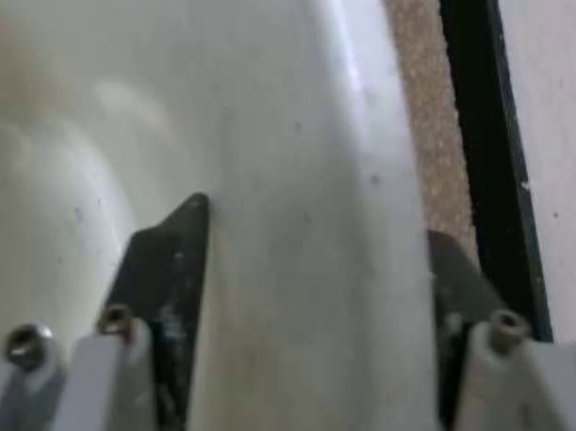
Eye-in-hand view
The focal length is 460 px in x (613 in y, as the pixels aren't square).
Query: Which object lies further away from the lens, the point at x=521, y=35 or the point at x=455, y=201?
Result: The point at x=455, y=201
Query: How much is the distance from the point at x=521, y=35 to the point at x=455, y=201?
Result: 0.110m
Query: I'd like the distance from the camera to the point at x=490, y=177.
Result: 0.377m
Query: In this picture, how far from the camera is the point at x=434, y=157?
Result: 0.397m
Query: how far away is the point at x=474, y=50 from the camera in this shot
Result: 0.377m
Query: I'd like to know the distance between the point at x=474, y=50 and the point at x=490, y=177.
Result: 0.078m
